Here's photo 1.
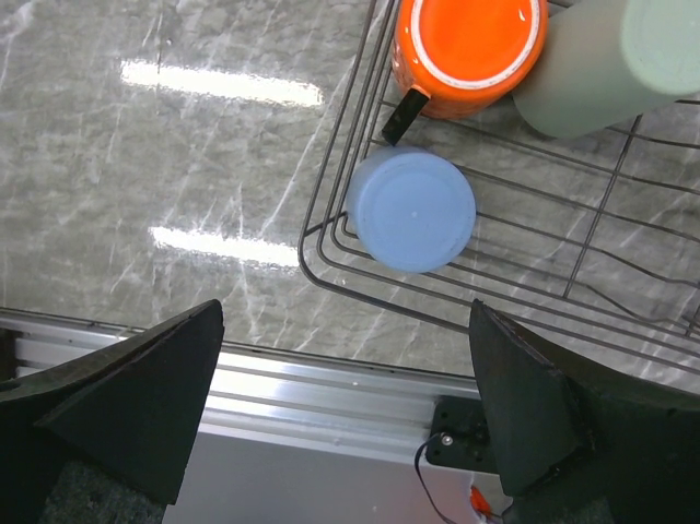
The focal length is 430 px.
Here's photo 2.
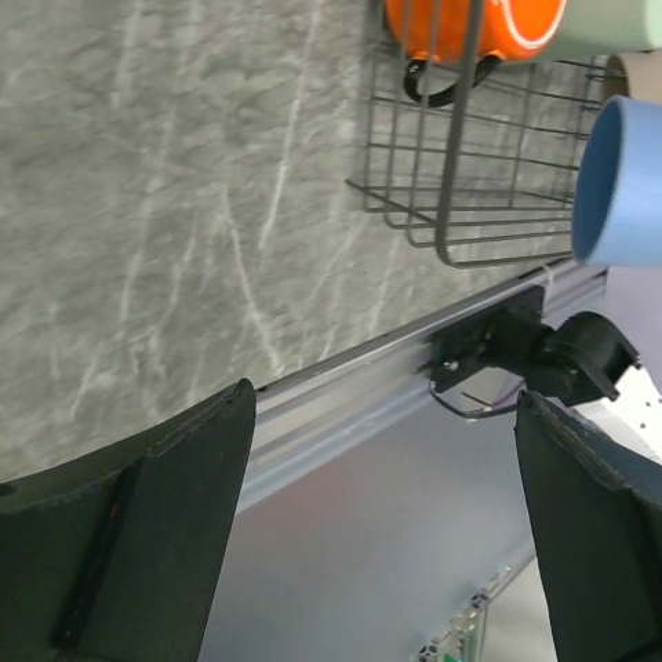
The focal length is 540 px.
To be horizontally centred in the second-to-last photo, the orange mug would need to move left.
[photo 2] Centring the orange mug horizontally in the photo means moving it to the left.
